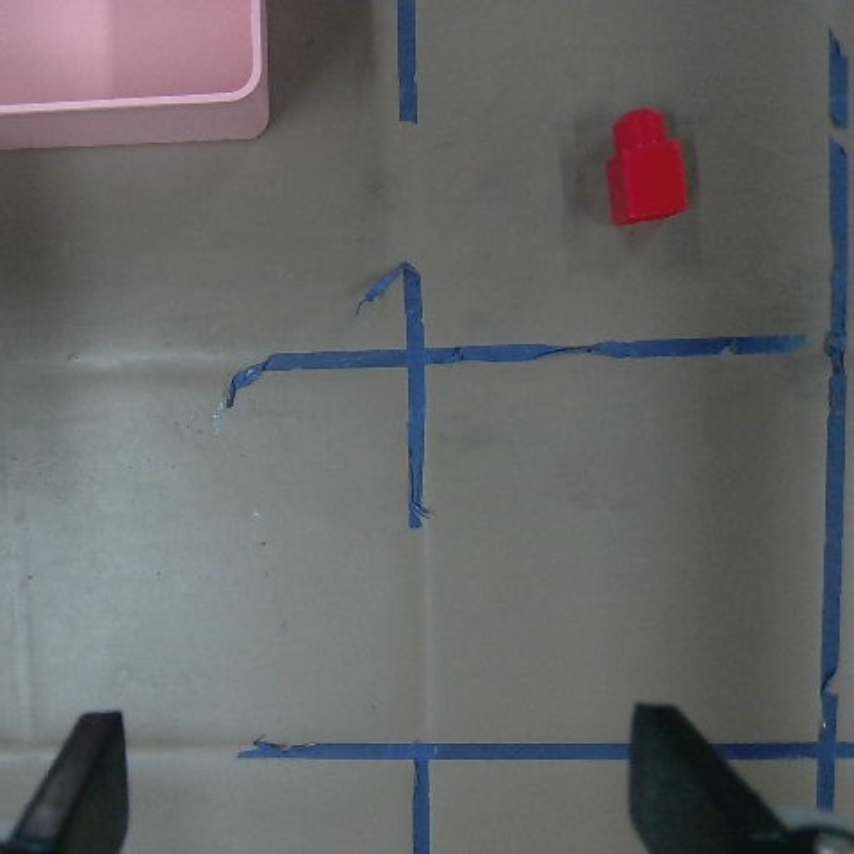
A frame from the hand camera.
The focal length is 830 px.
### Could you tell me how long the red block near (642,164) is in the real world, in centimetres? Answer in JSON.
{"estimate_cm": 6.0}

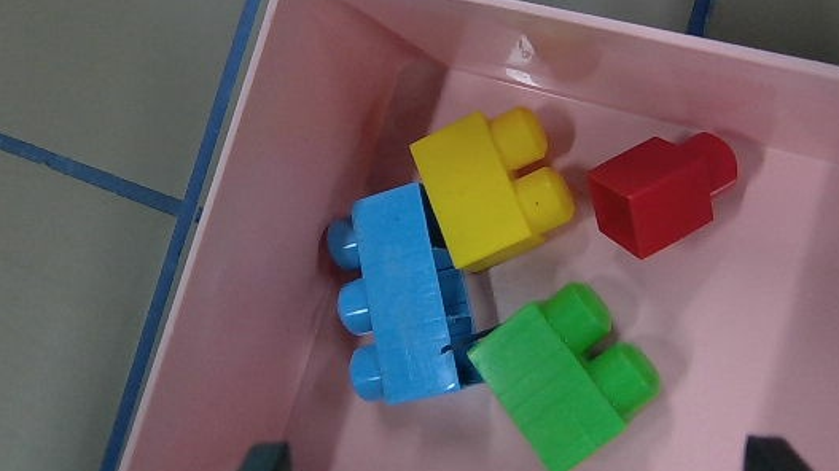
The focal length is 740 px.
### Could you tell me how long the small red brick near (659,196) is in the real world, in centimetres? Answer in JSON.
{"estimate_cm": 6.3}

